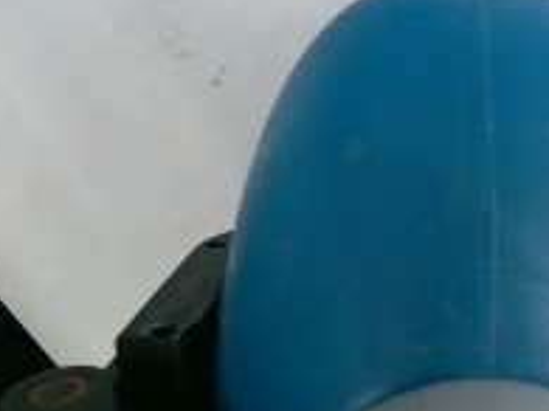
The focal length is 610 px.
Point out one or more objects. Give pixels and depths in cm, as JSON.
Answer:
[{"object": "bottle", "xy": [474, 204], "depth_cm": 6.7}]

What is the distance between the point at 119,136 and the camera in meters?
0.232

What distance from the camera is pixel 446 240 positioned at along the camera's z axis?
0.067 metres

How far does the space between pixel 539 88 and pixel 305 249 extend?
0.034 metres

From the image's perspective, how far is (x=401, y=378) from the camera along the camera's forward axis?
6.3cm

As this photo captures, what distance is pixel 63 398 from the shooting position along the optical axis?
2.96 inches

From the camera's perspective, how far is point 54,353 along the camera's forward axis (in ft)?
0.843

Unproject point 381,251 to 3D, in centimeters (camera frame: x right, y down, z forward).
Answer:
(1.2, 0.5, 6.9)

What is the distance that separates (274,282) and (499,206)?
28 millimetres

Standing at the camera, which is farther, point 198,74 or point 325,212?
point 198,74

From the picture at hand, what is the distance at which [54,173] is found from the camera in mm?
241

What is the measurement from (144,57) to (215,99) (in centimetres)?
2.8

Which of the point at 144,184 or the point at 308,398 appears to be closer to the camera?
the point at 308,398

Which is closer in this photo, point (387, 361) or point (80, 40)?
point (387, 361)

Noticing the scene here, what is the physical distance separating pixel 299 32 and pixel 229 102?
34mm

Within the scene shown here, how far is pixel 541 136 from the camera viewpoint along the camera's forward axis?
68mm

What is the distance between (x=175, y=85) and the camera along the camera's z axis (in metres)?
0.224

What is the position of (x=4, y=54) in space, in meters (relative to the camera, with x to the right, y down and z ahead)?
(-0.091, -0.052, 0.235)
